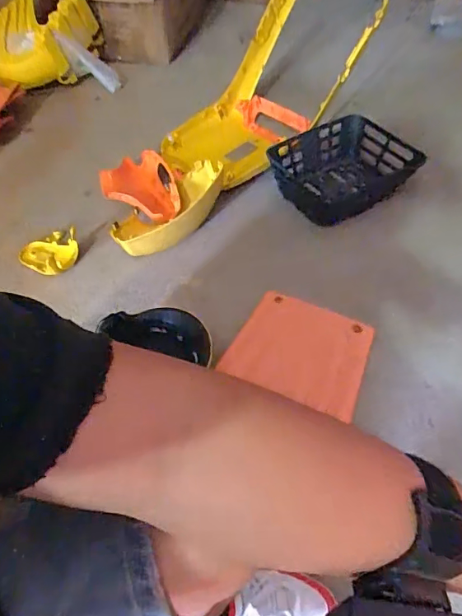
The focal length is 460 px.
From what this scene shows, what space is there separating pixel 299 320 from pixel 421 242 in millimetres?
318

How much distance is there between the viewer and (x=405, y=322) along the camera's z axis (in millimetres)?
949

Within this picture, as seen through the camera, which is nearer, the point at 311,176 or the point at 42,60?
the point at 311,176

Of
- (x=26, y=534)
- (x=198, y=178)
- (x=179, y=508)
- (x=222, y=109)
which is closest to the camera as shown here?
(x=179, y=508)

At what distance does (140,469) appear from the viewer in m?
0.214

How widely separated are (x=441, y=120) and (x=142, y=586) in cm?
160.3

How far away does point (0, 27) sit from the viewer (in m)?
1.381

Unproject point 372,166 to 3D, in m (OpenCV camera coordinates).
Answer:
(0.357, -0.362, 1.221)

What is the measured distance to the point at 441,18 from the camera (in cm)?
156.1

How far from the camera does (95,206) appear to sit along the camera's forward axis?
49.67 inches

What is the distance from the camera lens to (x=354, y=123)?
48.78 inches

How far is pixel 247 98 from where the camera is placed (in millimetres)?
1401

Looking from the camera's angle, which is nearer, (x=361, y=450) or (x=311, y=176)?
(x=361, y=450)

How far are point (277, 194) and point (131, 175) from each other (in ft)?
1.260

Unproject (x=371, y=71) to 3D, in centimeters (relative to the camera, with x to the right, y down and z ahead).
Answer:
(47.2, -80.7, 162.6)

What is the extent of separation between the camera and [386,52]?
1.613m

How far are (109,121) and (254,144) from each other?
68.1cm

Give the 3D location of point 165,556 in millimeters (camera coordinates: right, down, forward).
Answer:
(-37, 140, 259)

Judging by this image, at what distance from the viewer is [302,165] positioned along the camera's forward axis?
4.062 ft

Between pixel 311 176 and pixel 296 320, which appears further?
pixel 311 176

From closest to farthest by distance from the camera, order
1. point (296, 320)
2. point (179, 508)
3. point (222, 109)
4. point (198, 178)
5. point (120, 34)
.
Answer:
point (179, 508) < point (296, 320) < point (198, 178) < point (222, 109) < point (120, 34)

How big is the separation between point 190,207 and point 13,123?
0.700 meters

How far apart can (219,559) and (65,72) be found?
63.12 inches
